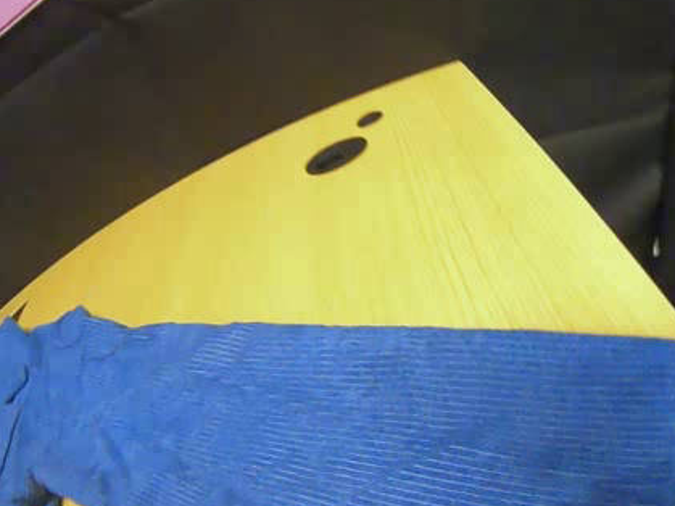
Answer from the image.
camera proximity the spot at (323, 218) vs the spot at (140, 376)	The spot at (140, 376).
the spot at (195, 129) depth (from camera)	55.3 centimeters.
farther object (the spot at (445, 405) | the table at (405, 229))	The table at (405, 229).
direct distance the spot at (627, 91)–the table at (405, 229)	43.5 centimeters.
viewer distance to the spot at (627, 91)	53.3 centimeters.
